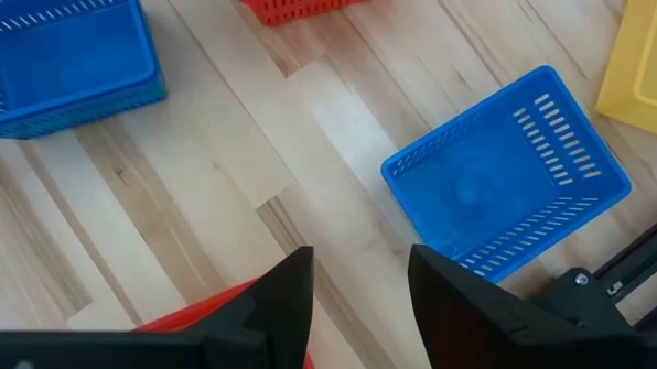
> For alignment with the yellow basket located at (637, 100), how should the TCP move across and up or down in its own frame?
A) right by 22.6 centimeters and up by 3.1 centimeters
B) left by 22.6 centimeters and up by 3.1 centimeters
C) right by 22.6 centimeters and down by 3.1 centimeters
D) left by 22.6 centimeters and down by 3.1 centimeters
A)
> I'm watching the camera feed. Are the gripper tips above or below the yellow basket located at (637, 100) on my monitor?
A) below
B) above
A)
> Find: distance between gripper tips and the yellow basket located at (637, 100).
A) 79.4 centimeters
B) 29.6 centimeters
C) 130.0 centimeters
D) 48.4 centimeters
B)
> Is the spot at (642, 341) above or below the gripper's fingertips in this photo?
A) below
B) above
A)
